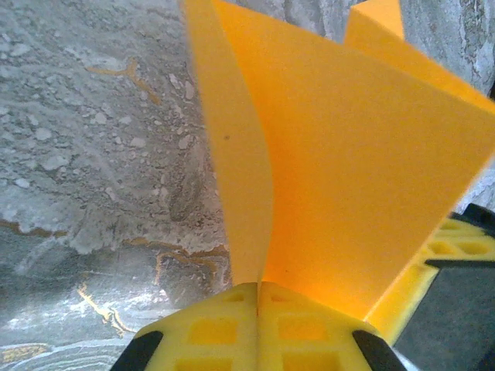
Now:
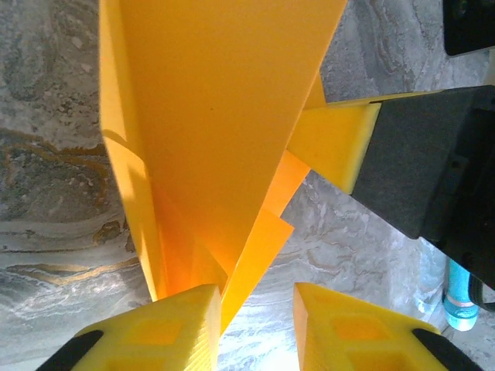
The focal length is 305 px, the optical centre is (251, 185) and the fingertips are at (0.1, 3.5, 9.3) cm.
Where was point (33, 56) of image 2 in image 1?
[188, 189]
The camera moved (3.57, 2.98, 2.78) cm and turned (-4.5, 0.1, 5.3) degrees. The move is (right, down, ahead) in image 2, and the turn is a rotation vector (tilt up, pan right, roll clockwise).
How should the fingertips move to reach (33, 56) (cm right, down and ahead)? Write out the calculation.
Match in image 1: (188, 189)
Lens distortion: small
With the camera's turn undone = (188, 189) rotated by (4.5, -0.1, -5.3) degrees = (187, 171)
Shift in x = 187 − 33 = 154 px
Pixels from centre = 187 − 251 = -64 px
Depth = (focal length × move right − pixels from centre × move ahead) ÷ shift = (305 × 3.57 − (-64) × 2.78) ÷ 154 = (1088.85 − (-177.92)) ÷ 154 = 1266.77 ÷ 154 = 8.2 cm
Right of the camera ≈ -6.0 cm
Down from the camera ≈ -3.6 cm
From the fingertips = (right, down, depth) − fingertips = (-6.0, -3.6, 8.2) − (0.1, 3.5, 9.3) = (-6.1, -7.1, -1.1) cm
Between the fingers? no
